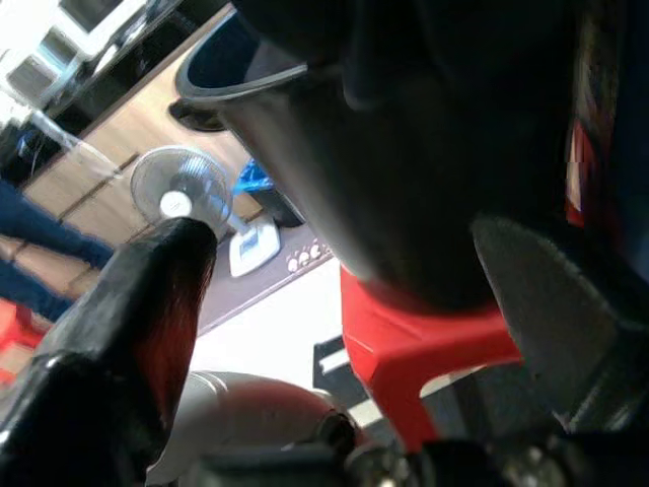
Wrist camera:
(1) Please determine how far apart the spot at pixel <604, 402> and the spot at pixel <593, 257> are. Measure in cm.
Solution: ~2.2 centimeters.
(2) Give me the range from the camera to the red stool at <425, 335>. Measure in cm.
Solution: ~41.9 centimeters.
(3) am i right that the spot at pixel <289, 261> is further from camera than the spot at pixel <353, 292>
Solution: Yes.
